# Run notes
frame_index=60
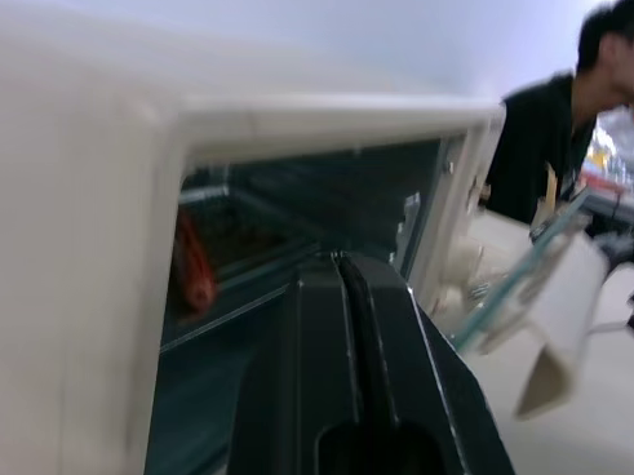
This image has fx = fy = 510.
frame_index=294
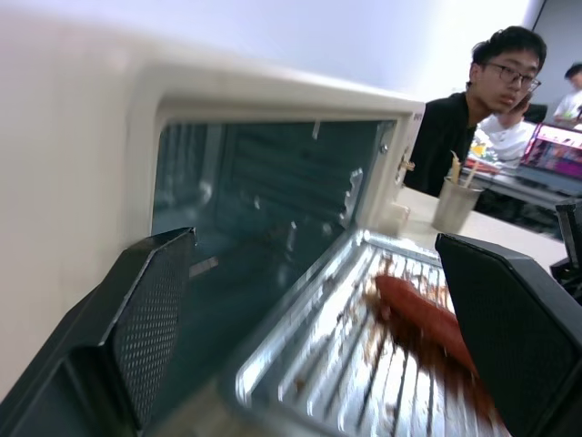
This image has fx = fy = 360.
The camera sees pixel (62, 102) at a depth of 9.1 centimeters.
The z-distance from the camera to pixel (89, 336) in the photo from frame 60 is 13.4 centimeters.
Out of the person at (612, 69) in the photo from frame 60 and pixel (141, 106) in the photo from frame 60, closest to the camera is pixel (141, 106) in the photo from frame 60.
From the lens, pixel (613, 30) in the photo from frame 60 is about 96.2 centimeters away.
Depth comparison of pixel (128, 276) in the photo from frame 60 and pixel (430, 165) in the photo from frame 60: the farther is pixel (430, 165) in the photo from frame 60.
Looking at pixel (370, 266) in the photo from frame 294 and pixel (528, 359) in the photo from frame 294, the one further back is pixel (370, 266) in the photo from frame 294.
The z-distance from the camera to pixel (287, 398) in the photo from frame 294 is 17.4 centimeters.
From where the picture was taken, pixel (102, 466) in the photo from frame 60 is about 13.8 centimeters away.
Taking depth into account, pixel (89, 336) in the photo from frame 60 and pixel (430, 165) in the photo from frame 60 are 26.9 centimeters apart.
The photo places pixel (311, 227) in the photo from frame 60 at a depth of 42.5 centimeters.
